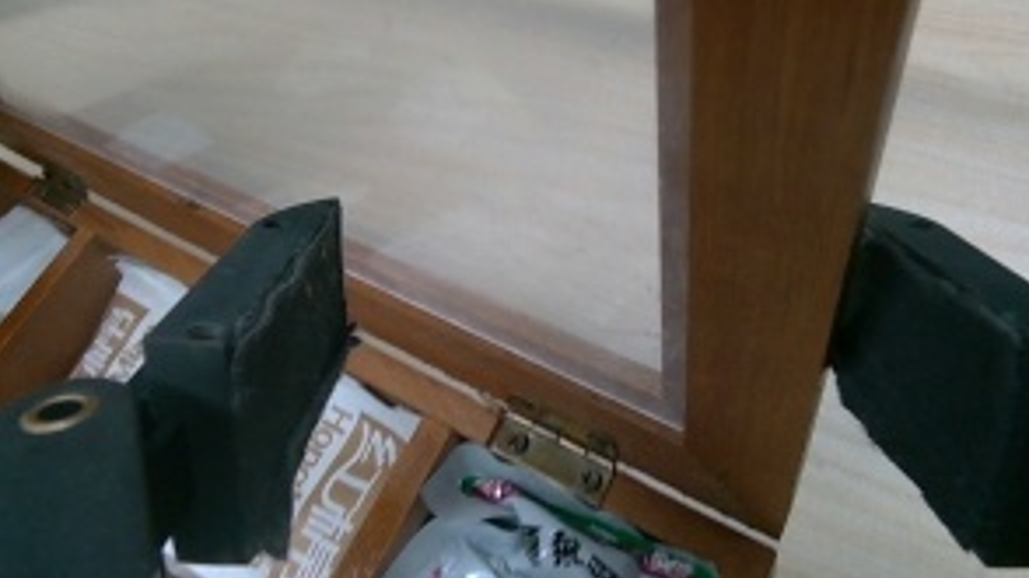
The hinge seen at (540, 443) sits 15 centimetres from the camera.
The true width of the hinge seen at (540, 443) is 1 centimetre.
